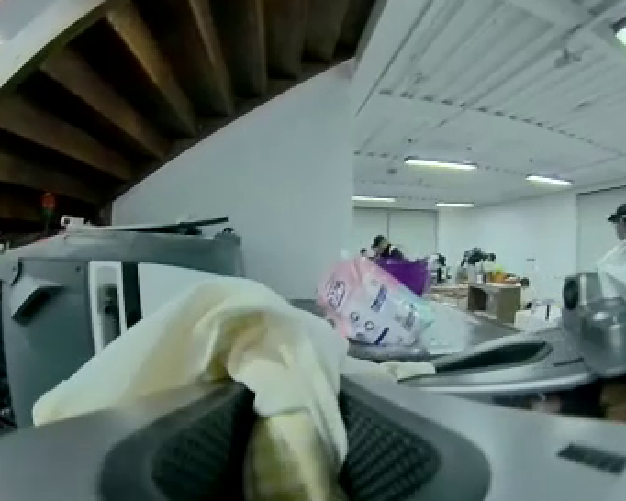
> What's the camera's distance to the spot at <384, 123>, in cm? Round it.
I'd say 309 cm.
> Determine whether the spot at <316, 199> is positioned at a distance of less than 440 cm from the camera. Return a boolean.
true
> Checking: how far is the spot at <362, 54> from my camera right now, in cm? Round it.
Depth: 162 cm.
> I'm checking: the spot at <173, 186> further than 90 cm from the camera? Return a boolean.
true
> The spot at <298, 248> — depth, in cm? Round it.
Somewhere near 190 cm.
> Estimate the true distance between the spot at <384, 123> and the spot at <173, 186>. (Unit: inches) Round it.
100 in
